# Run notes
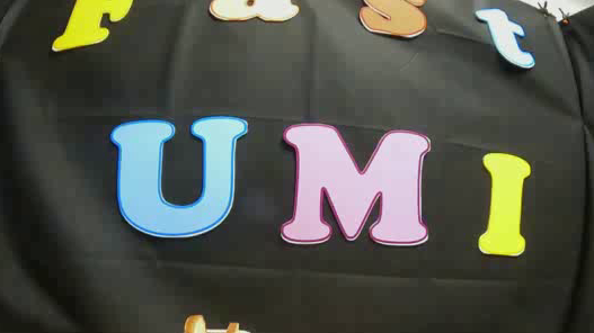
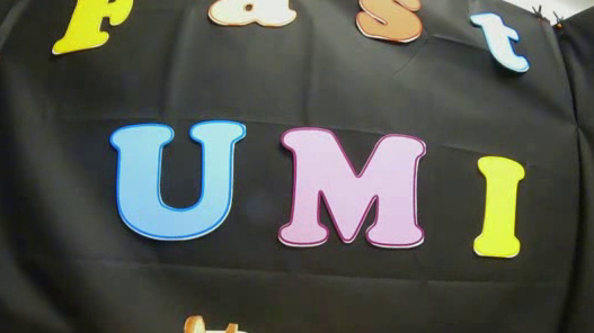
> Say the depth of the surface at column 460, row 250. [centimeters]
The camera is 85.6 centimeters from the surface at column 460, row 250.
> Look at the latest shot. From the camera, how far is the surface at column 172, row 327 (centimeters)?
Its depth is about 71.8 centimeters.
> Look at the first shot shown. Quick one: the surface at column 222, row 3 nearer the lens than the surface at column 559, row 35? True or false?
true
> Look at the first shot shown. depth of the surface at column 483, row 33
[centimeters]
The surface at column 483, row 33 sits about 100.9 centimeters away.
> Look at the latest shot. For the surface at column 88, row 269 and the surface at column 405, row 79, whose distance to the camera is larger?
Farther: the surface at column 405, row 79
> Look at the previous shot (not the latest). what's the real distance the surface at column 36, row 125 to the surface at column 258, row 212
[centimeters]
I'd say 63.5 centimeters.
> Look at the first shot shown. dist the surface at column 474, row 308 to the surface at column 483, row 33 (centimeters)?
roughly 95.6 centimeters
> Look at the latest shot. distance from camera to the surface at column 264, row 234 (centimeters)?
It's roughly 79.7 centimeters from the lens.
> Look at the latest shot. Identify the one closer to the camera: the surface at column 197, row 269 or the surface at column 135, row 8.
The surface at column 197, row 269 is nearer.
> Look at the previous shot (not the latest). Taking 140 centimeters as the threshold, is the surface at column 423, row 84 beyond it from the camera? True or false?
false
